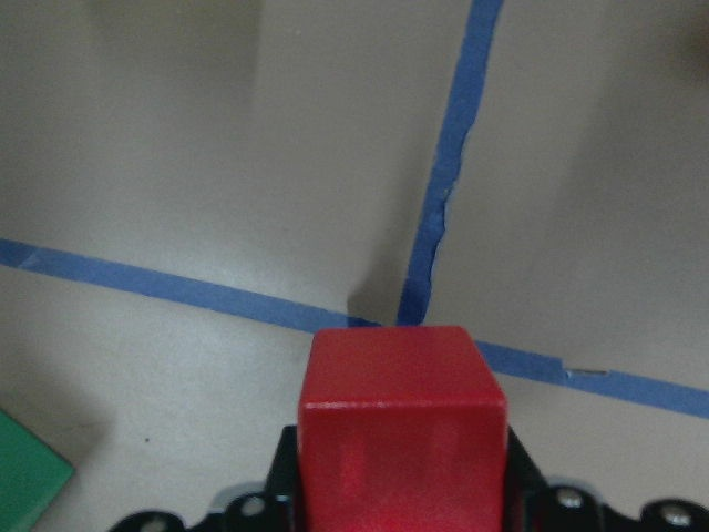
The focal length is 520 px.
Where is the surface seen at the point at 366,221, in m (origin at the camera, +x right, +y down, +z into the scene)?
(0.003, -0.015, 0.173)

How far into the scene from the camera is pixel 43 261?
0.612ft

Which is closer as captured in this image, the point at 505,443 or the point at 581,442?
the point at 505,443

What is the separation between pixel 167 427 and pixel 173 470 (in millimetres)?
19

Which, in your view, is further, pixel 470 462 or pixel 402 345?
pixel 402 345

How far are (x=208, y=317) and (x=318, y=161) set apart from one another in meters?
0.069

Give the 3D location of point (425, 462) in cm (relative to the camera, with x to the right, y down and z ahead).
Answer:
(1.7, 4.7, 12.4)

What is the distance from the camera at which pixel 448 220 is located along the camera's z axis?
0.170m

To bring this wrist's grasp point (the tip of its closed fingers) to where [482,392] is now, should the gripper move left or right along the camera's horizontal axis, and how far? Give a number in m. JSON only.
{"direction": "right", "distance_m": 0.018}

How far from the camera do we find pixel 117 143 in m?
0.175

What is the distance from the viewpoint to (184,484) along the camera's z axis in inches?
7.94

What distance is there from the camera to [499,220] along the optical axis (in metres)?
0.169

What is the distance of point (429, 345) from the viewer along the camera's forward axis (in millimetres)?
152

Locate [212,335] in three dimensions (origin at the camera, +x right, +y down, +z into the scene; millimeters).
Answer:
(-52, 25, 187)

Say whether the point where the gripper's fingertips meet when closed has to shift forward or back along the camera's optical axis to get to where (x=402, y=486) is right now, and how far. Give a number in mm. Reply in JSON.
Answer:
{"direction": "back", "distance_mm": 35}

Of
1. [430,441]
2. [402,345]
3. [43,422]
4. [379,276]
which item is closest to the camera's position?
[430,441]

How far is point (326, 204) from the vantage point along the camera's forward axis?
0.567 feet

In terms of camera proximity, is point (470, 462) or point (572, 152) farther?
point (572, 152)

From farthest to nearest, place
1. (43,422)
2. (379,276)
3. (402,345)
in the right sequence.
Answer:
1. (43,422)
2. (379,276)
3. (402,345)

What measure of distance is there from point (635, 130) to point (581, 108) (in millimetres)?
18

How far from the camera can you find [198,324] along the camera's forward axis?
186mm

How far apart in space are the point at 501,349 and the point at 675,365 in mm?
58

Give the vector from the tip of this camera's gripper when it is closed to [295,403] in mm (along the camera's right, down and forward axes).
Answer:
(-34, -7, 30)

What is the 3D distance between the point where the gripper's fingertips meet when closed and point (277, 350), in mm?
55

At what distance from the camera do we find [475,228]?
170mm

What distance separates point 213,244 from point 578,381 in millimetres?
136

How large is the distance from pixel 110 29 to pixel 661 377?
21.7 centimetres
